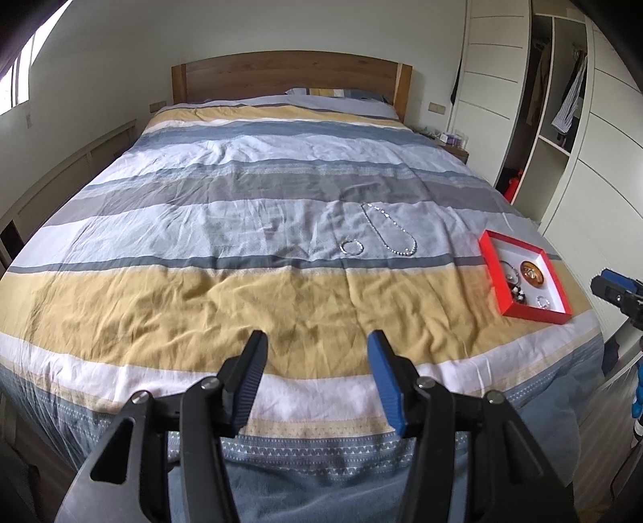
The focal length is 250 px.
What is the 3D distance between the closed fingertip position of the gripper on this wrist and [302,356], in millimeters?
161

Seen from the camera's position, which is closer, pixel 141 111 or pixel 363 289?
pixel 363 289

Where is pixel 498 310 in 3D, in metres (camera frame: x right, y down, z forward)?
(0.318, 0.070, 0.350)

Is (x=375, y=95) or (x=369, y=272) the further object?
(x=375, y=95)

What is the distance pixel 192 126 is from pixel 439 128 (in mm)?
1995

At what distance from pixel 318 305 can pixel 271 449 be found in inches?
7.83

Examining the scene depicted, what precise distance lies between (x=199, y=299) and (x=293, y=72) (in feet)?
5.98

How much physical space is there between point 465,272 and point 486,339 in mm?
141

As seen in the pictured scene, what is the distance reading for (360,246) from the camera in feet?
1.42

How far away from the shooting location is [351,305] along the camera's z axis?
13.55 inches

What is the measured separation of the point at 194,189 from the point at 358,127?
3.181 feet

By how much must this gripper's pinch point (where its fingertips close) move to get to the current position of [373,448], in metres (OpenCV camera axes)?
(0.058, 0.151, 0.076)

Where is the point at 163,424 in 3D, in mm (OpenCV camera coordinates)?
(-52, 52, 59)

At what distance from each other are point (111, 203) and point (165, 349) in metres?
0.55

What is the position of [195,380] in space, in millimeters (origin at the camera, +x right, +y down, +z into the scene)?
(-140, 124, 236)

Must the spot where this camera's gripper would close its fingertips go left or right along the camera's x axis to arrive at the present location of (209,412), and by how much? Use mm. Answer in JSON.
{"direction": "left", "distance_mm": 33}

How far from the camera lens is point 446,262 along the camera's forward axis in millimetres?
409

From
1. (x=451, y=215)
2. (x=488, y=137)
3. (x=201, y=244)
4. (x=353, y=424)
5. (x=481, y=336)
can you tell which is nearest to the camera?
(x=353, y=424)

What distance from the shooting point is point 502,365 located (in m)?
0.27

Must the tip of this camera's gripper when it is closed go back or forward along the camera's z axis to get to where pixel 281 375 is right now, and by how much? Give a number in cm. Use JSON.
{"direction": "forward", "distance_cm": 12.4}

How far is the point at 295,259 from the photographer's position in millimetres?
392

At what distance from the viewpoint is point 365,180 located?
24.45 inches

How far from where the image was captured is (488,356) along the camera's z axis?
10.94 inches

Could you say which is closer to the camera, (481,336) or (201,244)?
(481,336)

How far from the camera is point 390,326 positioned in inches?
12.62

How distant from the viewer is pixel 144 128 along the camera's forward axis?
1494 mm

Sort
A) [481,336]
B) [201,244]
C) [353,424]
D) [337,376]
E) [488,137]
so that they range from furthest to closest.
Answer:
[488,137]
[201,244]
[481,336]
[337,376]
[353,424]
